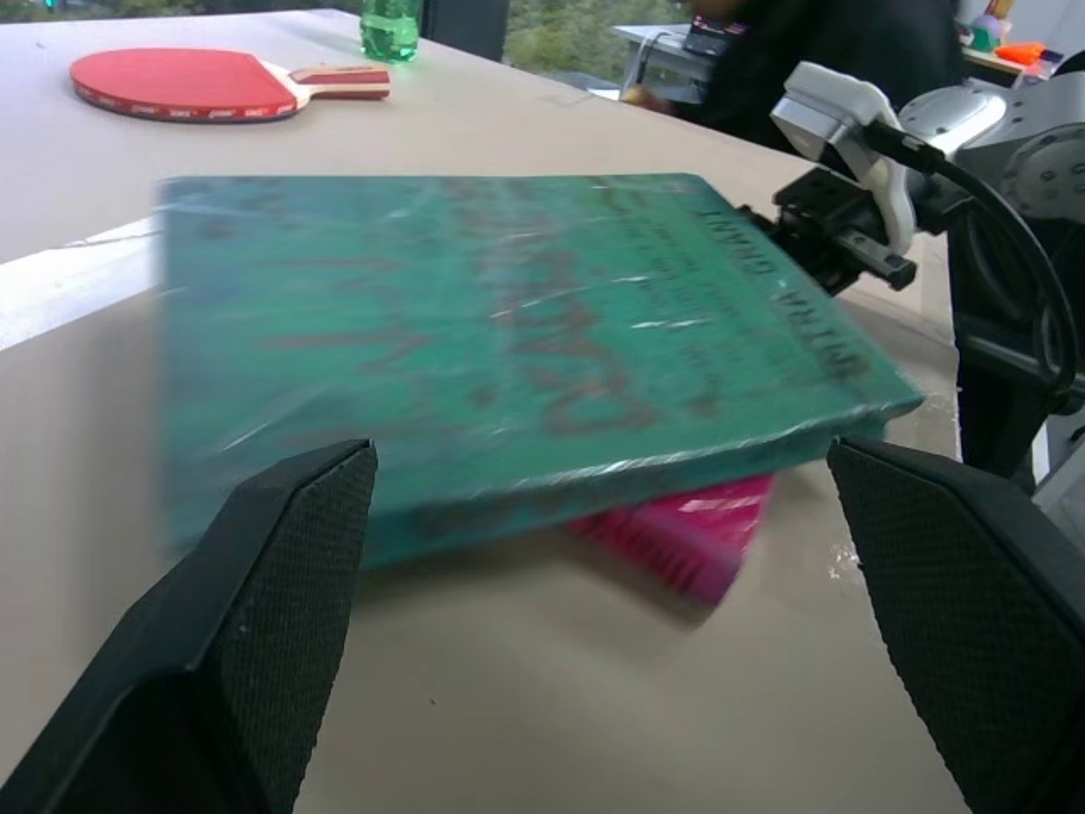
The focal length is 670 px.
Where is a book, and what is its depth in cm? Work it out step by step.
Location: (509, 341)
Endpoints: (161, 373), (895, 368)
Span in the image = √((895 - 161)² + (373 - 368)²) = 734 px
True span ≈ 24.0 cm
Distance = focal length × true span / span in the image = 670 × 24.0 / 734 = 21.9 cm
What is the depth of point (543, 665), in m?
0.177
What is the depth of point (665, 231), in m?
0.293
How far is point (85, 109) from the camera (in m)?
0.440
